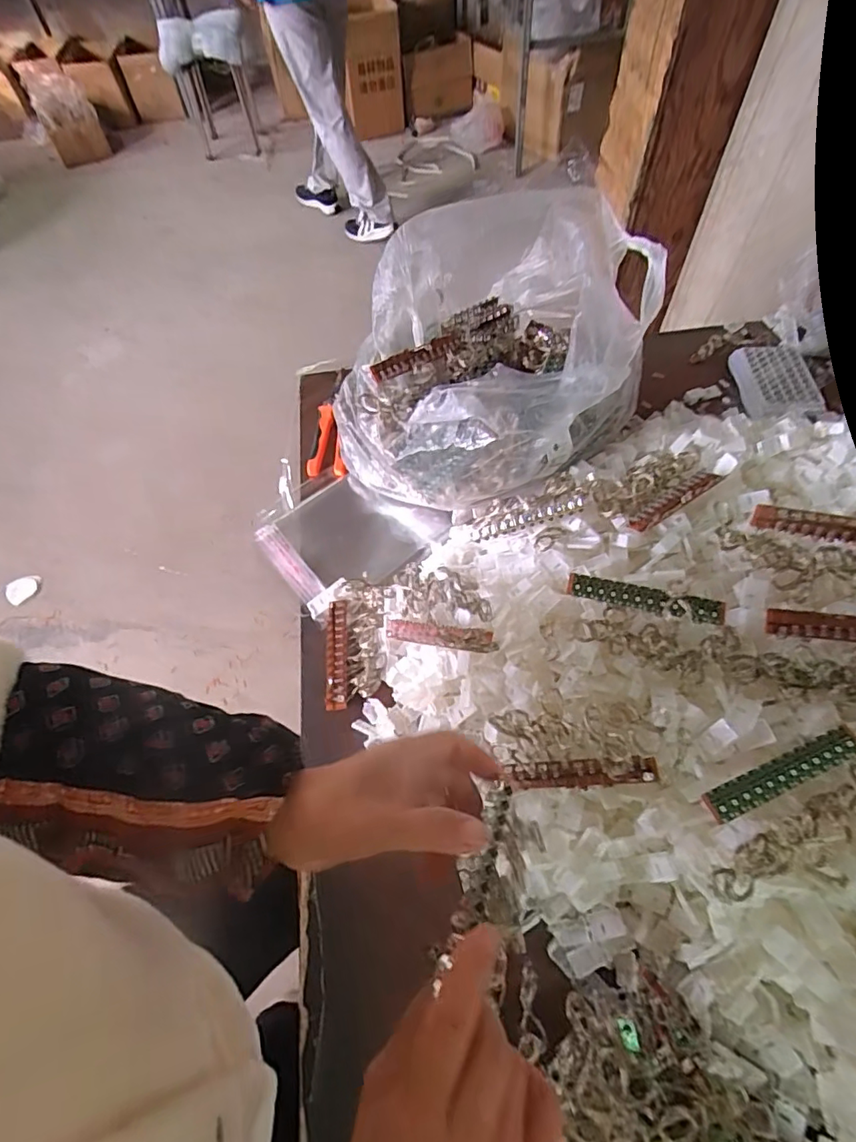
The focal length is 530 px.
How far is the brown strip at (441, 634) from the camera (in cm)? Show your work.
Edges: (385, 628), (496, 643)
Actual size ≈ 11.1 cm
Size in the image = sqrt((496 - 385)^2 + (643 - 628)^2) = 112 px
Distance from the camera = focal length * actual size / size in the image = 530 * 11.1 / 112 = 52.5 cm
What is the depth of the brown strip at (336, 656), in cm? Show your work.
Edges: (337, 600), (337, 711)
Actual size ≈ 12.4 cm
Size in the image = 711 - 600 = 111 px
Distance from the camera = focal length * actual size / size in the image = 530 * 12.4 / 111 = 59.2 cm
